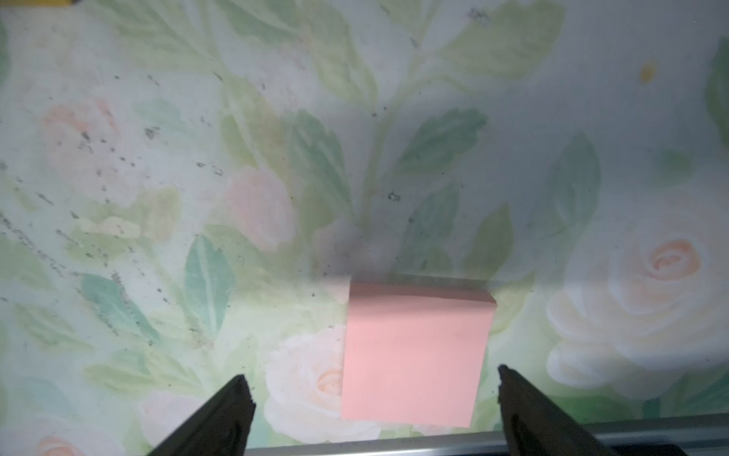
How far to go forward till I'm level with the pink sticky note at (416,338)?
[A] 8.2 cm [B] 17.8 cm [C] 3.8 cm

C

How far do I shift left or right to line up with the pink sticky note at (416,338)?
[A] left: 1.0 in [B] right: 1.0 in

B

